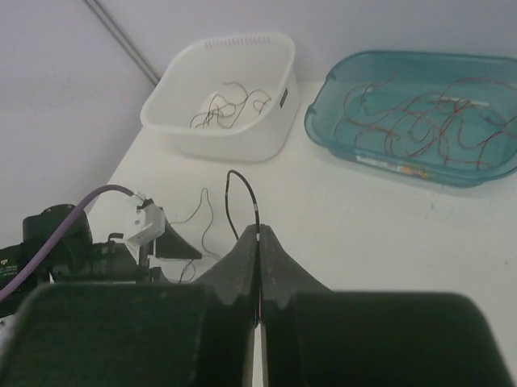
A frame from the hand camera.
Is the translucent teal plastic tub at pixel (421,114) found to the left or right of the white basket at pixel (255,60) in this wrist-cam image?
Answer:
right
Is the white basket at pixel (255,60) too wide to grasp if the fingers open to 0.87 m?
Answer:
no
